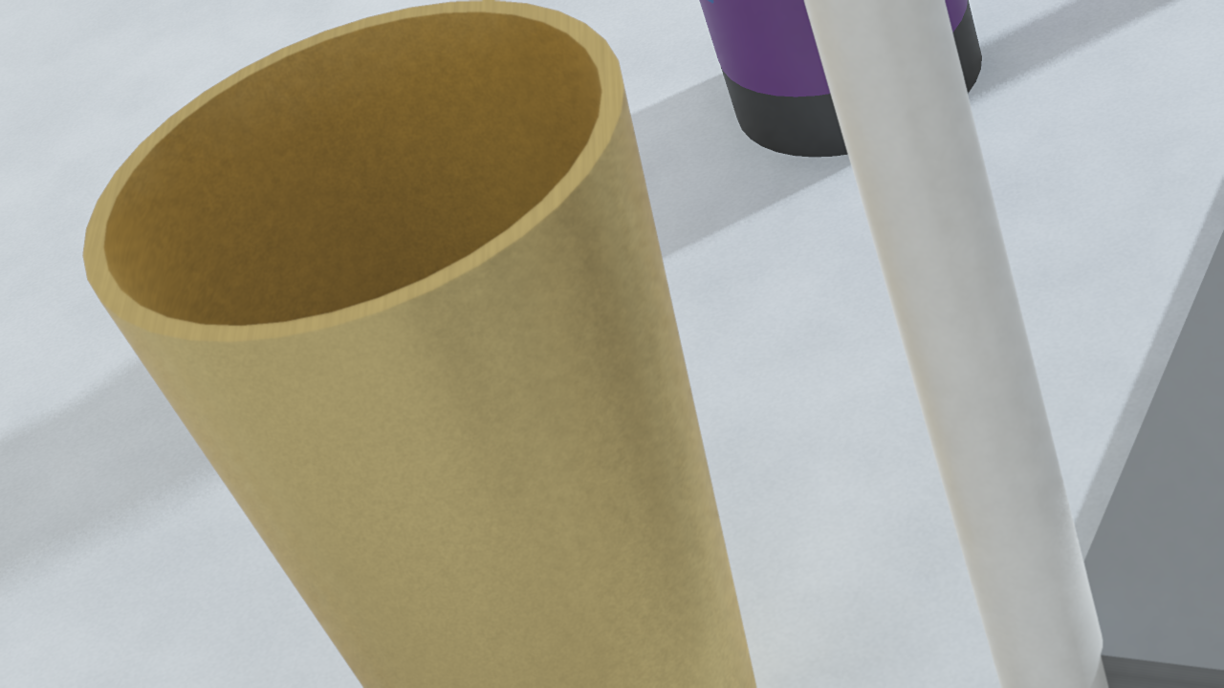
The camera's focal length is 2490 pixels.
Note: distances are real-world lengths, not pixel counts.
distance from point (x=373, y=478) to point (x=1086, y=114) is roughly 22.1 cm
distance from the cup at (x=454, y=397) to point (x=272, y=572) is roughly 15.1 cm
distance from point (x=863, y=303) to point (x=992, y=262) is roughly 14.9 cm
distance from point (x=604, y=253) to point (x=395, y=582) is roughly 5.4 cm
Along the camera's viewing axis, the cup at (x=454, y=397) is 30.9 cm out.
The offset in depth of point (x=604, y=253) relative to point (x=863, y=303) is -14.6 cm.
